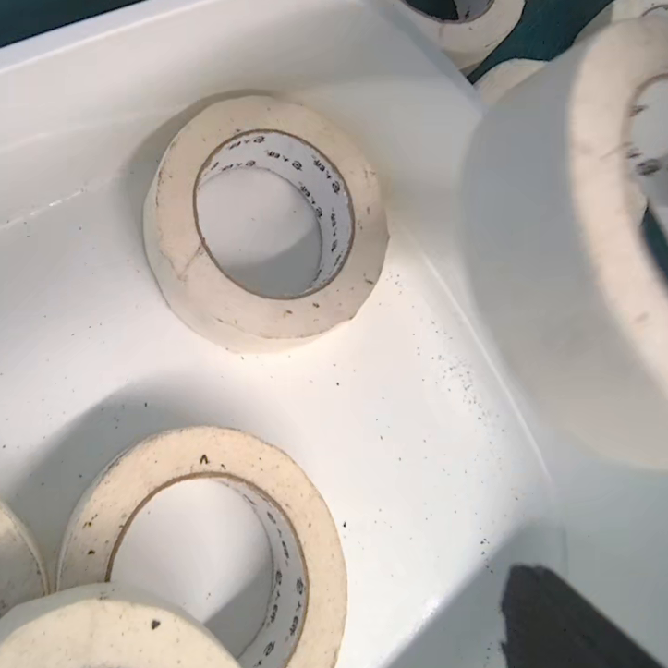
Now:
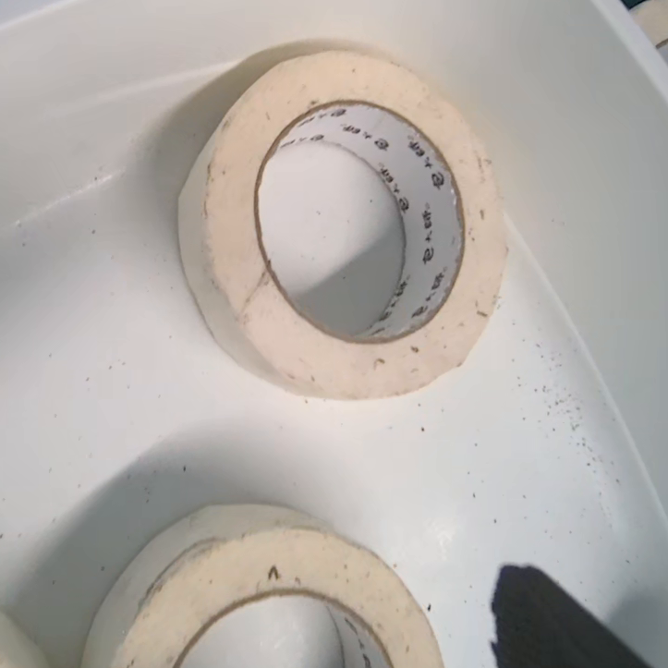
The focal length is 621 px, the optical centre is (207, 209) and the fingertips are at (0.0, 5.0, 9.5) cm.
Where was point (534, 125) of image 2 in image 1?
[405, 145]
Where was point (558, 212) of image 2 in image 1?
[433, 213]
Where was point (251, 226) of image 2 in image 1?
[190, 213]
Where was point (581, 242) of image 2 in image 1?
[452, 235]
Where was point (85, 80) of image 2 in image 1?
[73, 109]
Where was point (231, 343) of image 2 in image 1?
[176, 300]
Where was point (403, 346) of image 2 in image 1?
[306, 302]
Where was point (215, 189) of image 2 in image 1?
[164, 188]
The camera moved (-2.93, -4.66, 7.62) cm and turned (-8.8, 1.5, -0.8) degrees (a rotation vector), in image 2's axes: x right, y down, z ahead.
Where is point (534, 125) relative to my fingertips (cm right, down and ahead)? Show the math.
Same point in image 1: (405, 145)
Lens distortion: small
Corrected for the turn = (405, 145) rotated by (8.8, -1.5, 0.8) degrees = (394, 50)
Shift in x = 394 - 534 = -140 px
Pixels from centre = 394 - 207 = 187 px
Depth = (focal length * move right - pixels from centre * move ahead) / shift = (621 * (-2.93) - 187 * 7.62) / (-140) = (-1819.53 - 1424.94) / (-140) = -3244.47 / (-140) = 23.2 cm
Right of the camera: about 12.3 cm
Down from the camera: about -2.9 cm
Offset = (right, down, depth) - fingertips = (12.3, -2.9, 23.2) - (0.0, 5.0, 9.5) = (12.3, -7.9, 13.7) cm
Between the fingers? no
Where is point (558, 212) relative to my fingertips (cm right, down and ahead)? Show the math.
Same point in image 1: (433, 213)
Lens distortion: small
Corrected for the turn = (433, 213) rotated by (8.8, -1.5, 0.8) degrees = (418, 120)
Shift in x = 418 - 558 = -140 px
Pixels from centre = 418 - 207 = 211 px
Depth = (focal length * move right - pixels from centre * move ahead) / shift = (621 * (-2.93) - 211 * 7.62) / (-140) = (-1819.53 - 1607.82) / (-140) = -3427.35 / (-140) = 24.5 cm
Right of the camera = (x - centre x) * depth / focal length = (558 - 207) * 24.5 / 621 = 13.8 cm
Down from the camera = (y - centre y) * depth / focal length = (212 - 209) * 24.5 / 621 = 0.1 cm
Offset = (right, down, depth) - fingertips = (13.8, 0.1, 24.5) - (0.0, 5.0, 9.5) = (13.8, -4.9, 15.0) cm
Between the fingers? no
